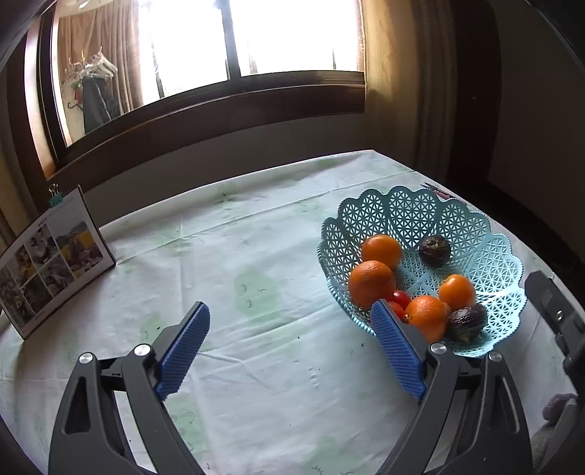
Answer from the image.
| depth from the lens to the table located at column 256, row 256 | 266 mm |
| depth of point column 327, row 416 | 127 mm |
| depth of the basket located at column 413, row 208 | 250 mm |
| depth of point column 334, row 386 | 145 mm |
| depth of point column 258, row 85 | 636 mm |
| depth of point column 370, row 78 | 622 mm |
